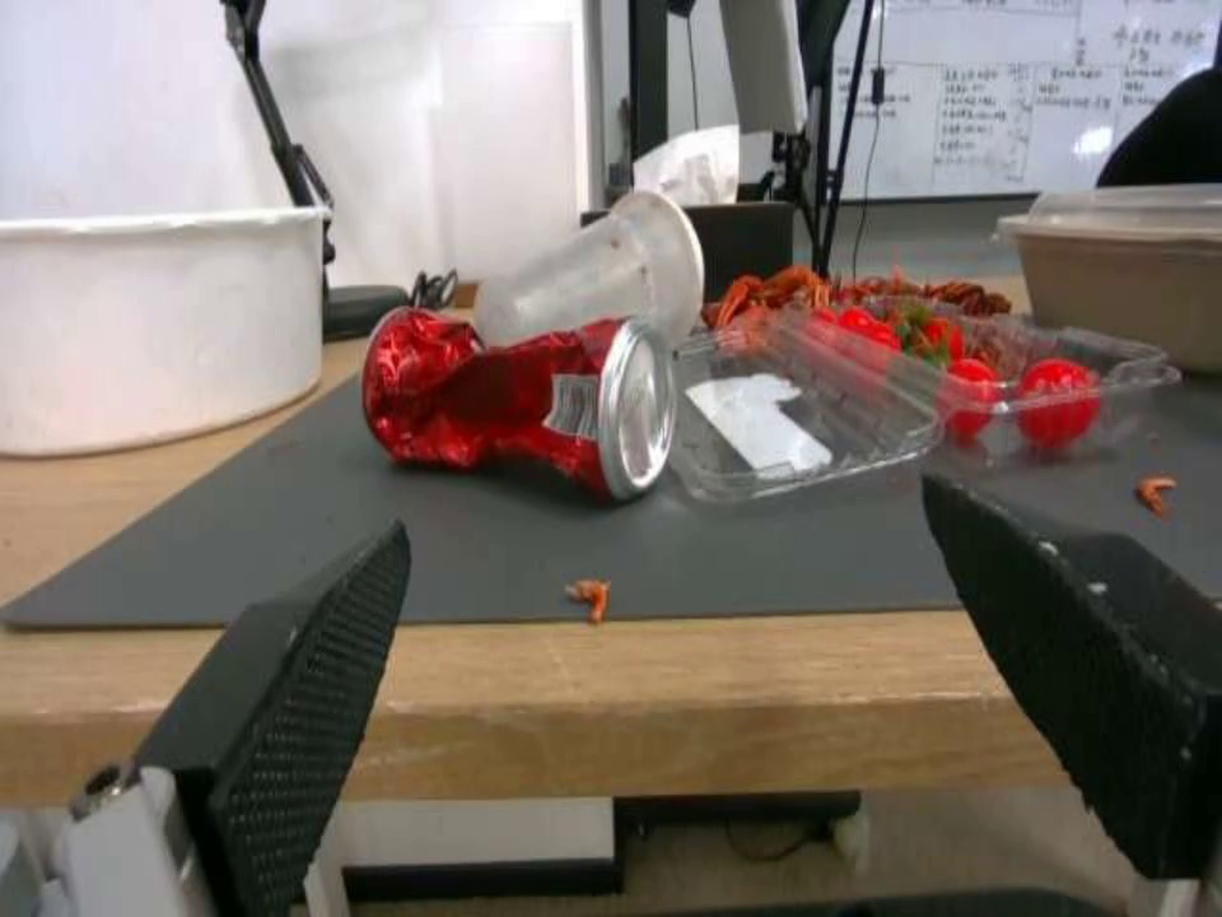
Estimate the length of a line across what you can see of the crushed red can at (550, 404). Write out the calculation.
Actual size ≈ 13.9 cm
Edges: (363, 397), (675, 410)
Size in the image = √((675 - 363)² + (410 - 397)²) = 312 px
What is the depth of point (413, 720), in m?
0.15
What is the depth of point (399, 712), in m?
0.15
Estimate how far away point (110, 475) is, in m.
0.31
